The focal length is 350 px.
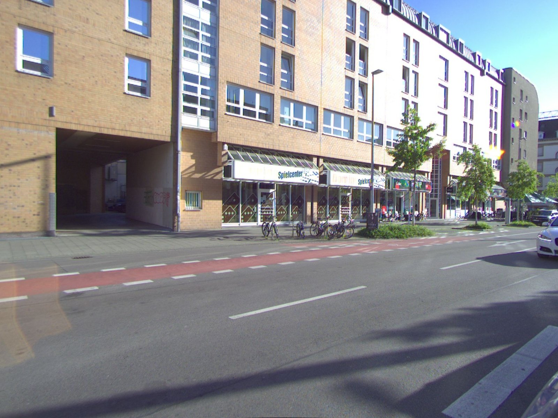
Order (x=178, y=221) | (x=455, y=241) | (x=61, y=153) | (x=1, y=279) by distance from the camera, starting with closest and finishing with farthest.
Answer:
(x=1, y=279) < (x=455, y=241) < (x=178, y=221) < (x=61, y=153)

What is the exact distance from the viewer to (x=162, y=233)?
53.4ft

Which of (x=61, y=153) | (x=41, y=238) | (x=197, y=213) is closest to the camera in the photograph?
(x=41, y=238)

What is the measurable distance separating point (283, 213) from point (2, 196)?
14518mm

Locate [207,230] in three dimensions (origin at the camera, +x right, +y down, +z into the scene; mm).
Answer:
(-3693, 1067, 17942)

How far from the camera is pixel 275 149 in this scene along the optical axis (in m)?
22.5

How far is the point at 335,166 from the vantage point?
24662 mm

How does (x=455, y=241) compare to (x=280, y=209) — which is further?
(x=280, y=209)

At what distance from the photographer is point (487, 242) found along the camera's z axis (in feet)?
49.3

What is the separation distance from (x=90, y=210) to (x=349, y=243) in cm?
2432

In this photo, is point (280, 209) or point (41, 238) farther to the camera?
point (280, 209)

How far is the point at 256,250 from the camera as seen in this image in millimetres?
11930

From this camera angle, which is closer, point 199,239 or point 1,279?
point 1,279

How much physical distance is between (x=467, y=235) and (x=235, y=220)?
43.4 ft

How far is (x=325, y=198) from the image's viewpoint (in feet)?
84.2

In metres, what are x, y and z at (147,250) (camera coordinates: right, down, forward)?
(-4.46, 1.38, 11.88)

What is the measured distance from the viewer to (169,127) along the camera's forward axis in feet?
56.4

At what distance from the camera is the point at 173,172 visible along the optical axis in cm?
1755

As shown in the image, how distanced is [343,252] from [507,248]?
21.6 ft

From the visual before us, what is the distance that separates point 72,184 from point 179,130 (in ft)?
46.5

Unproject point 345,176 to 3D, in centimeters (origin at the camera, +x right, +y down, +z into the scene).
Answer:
(482, -224, 2485)

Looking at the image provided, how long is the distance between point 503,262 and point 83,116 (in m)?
16.4

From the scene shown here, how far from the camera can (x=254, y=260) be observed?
9.82 m
